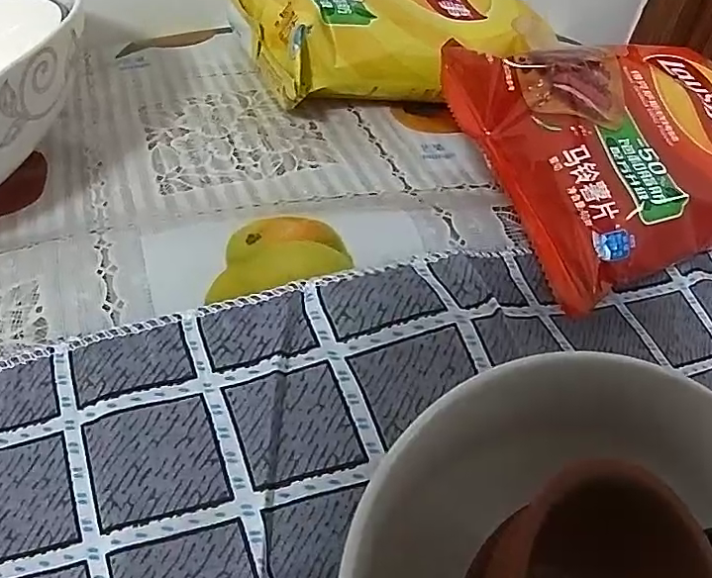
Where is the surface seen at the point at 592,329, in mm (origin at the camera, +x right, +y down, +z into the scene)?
(87, 11, 213)

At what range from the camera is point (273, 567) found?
0.139 m

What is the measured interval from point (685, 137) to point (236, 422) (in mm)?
213

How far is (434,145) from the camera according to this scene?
28.2 cm

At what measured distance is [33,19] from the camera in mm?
244

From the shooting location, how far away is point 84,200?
0.752ft

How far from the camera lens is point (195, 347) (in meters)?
0.179

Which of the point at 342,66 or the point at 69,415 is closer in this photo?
the point at 69,415

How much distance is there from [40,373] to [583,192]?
0.185 meters

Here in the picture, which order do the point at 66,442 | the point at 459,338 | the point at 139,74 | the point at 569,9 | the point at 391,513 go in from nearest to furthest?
the point at 391,513 < the point at 66,442 < the point at 459,338 < the point at 139,74 < the point at 569,9

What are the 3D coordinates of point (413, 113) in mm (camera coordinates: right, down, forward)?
(28, -90, 300)

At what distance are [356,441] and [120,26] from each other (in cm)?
30.0

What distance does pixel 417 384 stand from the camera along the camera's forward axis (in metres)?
0.181

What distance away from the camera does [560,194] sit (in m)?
0.203

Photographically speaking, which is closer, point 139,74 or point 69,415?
point 69,415

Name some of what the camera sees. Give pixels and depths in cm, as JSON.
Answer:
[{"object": "grey checked cloth", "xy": [26, 568], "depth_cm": 12.9}, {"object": "round white ceramic plate", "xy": [570, 420], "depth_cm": 13.1}]

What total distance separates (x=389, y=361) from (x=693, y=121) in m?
0.177

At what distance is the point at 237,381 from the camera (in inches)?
6.82
